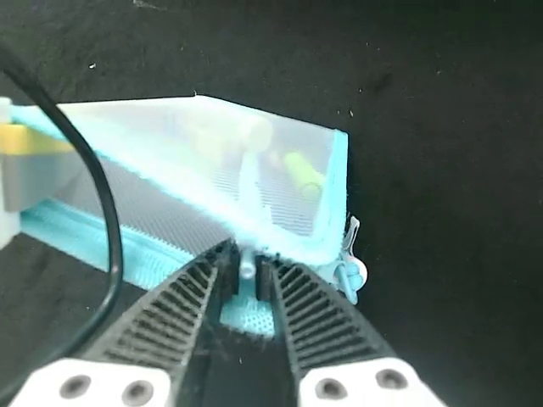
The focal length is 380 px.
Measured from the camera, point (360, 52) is 301 mm away.
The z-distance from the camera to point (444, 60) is 293 mm.
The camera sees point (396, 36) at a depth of 299 mm.
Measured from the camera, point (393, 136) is 289 mm away.
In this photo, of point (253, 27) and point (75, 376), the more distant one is point (253, 27).
